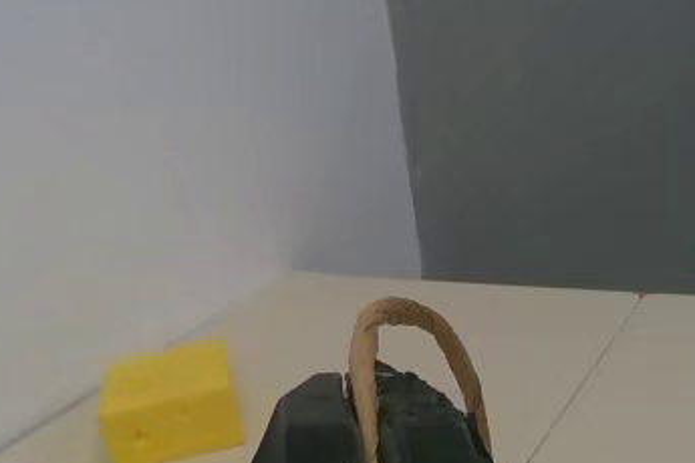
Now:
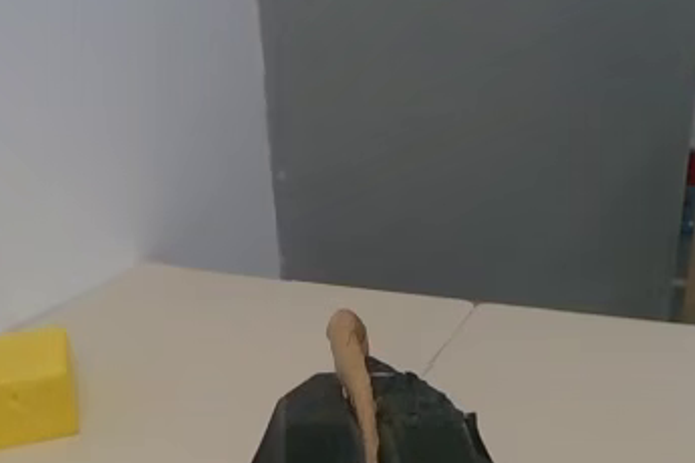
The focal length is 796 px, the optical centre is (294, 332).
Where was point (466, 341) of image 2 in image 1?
[630, 334]
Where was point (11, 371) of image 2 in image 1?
[179, 386]
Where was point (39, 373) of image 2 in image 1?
[205, 387]
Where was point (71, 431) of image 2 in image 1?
[238, 442]
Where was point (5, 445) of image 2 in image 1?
[177, 457]
